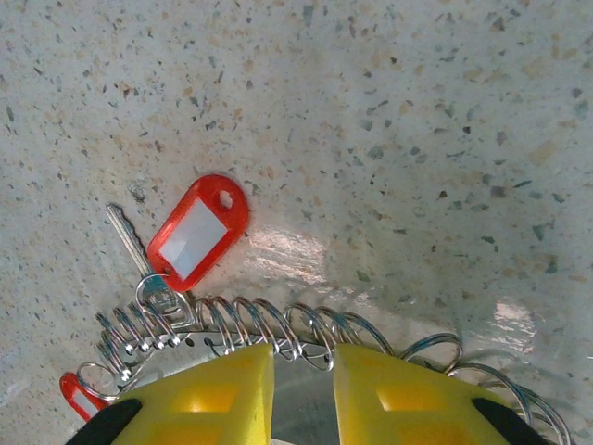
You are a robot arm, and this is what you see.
Range to the spot at pixel (29,121)? Reply in plain English. Somewhere near 5.3 inches.
The spot at pixel (22,171) closer than 10 inches to the lens? Yep
For the spot at pixel (321,399) and the spot at pixel (360,269), which is farther from the camera? Reply in plain English. That's the spot at pixel (321,399).
Depth reading at the spot at pixel (315,270)? Reply in plain English. Roughly 4.3 inches.
Can you estimate how far the spot at pixel (360,269) is from the spot at pixel (315,270)? Reply in plain English. That's roughly 0.5 inches.
I want to know how far the spot at pixel (318,382) is from the camera. Reply in plain English. About 4.9 inches from the camera.
How far would I have to move to get from the spot at pixel (22,171) to the spot at pixel (29,121) in a straight line? Reply in plain English. My estimate is 1.0 inches.
